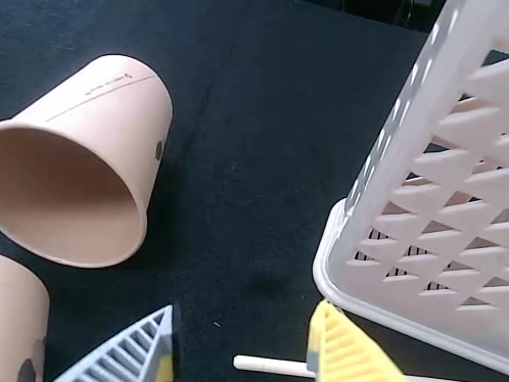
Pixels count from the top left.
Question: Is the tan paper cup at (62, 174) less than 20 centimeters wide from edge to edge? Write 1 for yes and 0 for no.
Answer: 1

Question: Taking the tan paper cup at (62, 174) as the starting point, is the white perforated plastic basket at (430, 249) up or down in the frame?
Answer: down

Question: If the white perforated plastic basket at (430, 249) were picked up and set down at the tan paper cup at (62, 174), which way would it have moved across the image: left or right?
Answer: left

